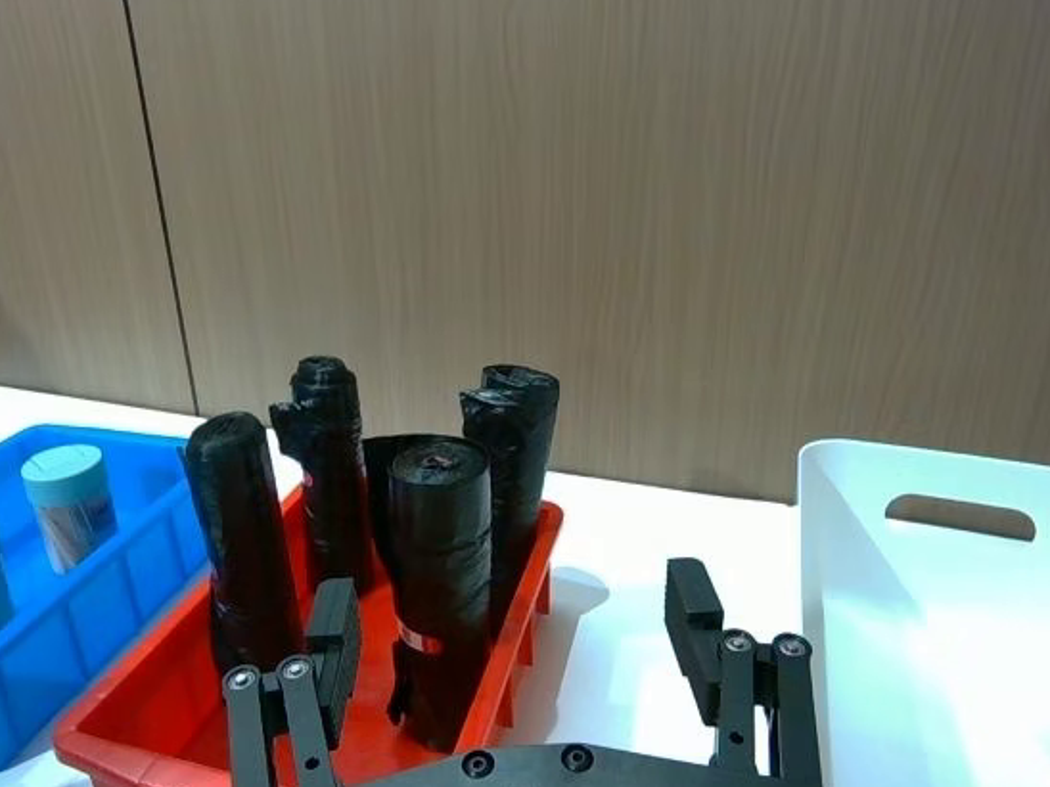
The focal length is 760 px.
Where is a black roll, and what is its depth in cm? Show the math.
Pixel: (253, 604)
Edge pixels: (208, 547), (282, 536)
Apparent size = sqrt((282 - 208)^2 + (547 - 536)^2) = 75 px
Actual size ≈ 3.6 cm
Distance = focal length * actual size / apparent size = 760 * 3.6 / 75 = 36.5 cm
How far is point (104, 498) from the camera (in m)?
0.512
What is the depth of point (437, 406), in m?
0.674
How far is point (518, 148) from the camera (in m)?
0.566
